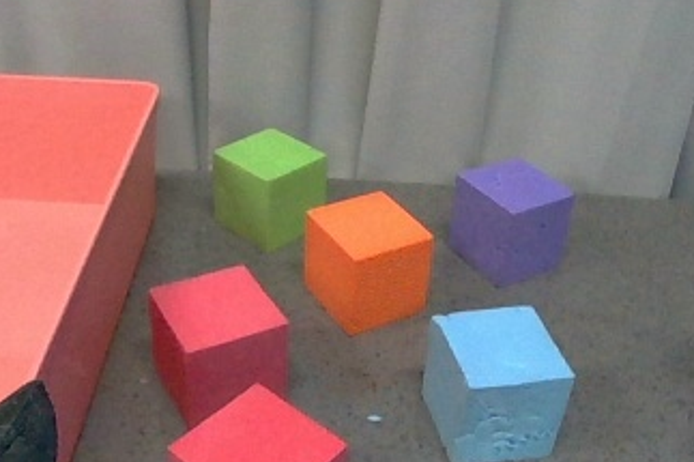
If the gripper must move toward the red cube at 222,334, should it shift right or left in this view? Answer: left
Which direction of camera yaw, right or left, would take the red cube at 222,334 farther from the middle of the image? Answer: right
